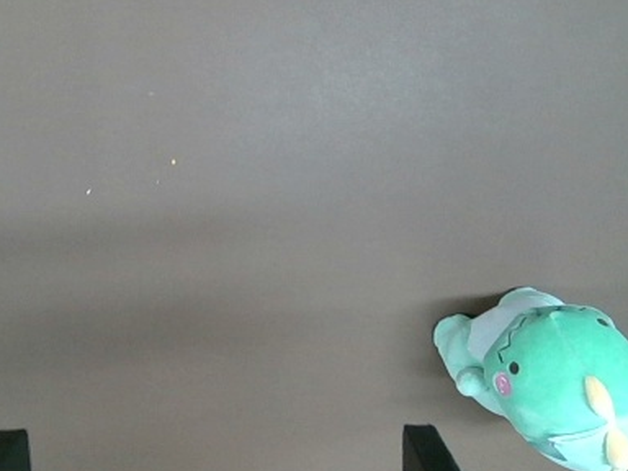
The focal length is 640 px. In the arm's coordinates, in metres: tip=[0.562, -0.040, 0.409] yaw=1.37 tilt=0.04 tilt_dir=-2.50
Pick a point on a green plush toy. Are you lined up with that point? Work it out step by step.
Green plush toy: at (551, 365)
Going straight down, the gripper lands at: (255, 233)
Offset right in the image: about 0.197 m
Offset up in the image: about -0.069 m
Image right, in the arm's axes = (cos(yaw), sin(yaw)) = (cos(1.37), sin(1.37)) = (0.199, 0.980)
Image up, in the arm's axes = (-sin(yaw), cos(yaw)) = (-0.980, 0.199)
Move = offset right * image right + offset up * image up = 0.197 * (0.199, 0.980) + (-0.069) * (-0.980, 0.199) = (0.107, 0.179) m
New position = tip + move = (0.562, -0.040) + (0.107, 0.179) = (0.669, 0.139) m
Distance to move = sqrt(0.107^2 + 0.179^2) = 0.209 m
Lined up (within 0.02 m)? 0.209 >= 0.02, so no
